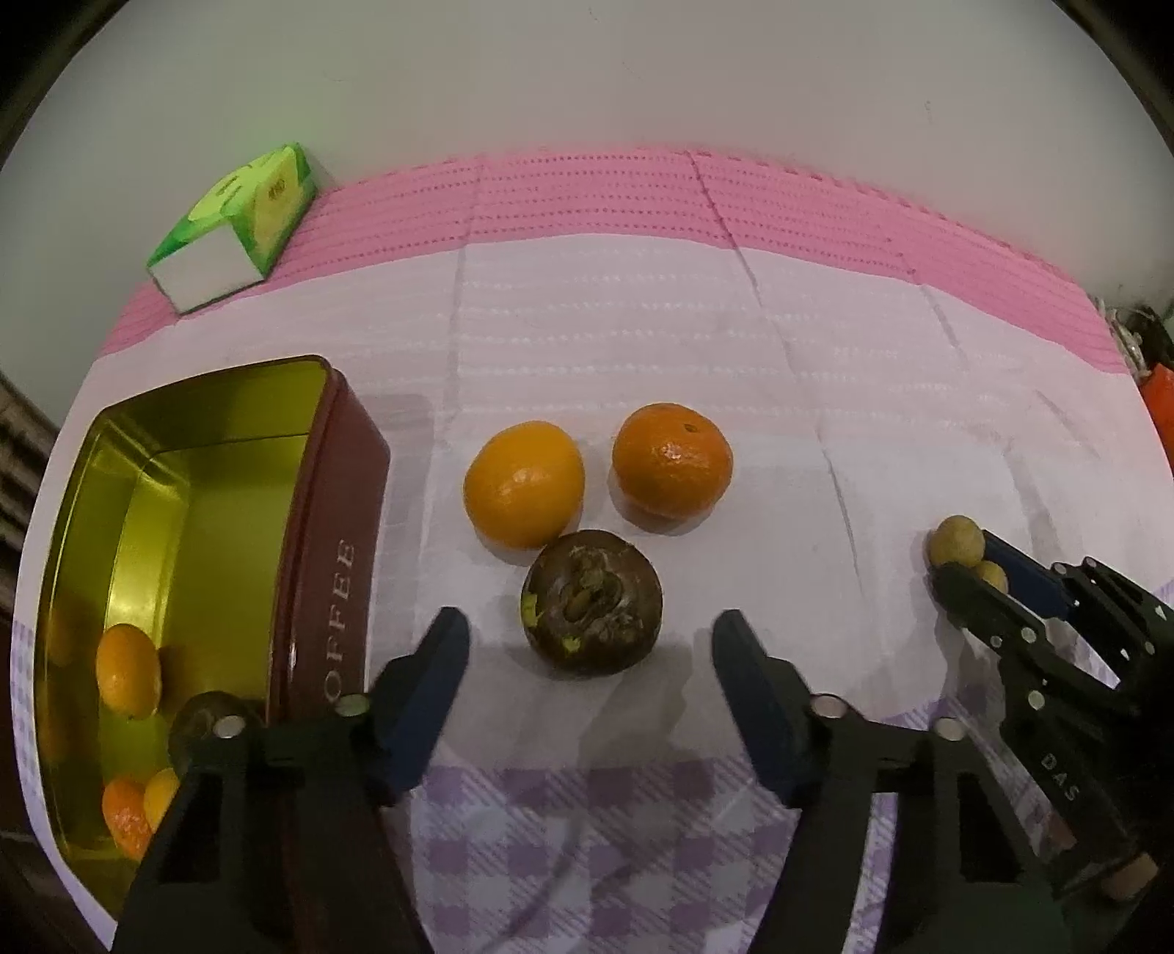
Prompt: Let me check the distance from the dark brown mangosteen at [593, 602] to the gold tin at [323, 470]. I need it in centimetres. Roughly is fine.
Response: 8

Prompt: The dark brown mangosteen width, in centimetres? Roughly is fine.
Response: 4

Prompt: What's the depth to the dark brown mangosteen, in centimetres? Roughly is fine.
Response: 12

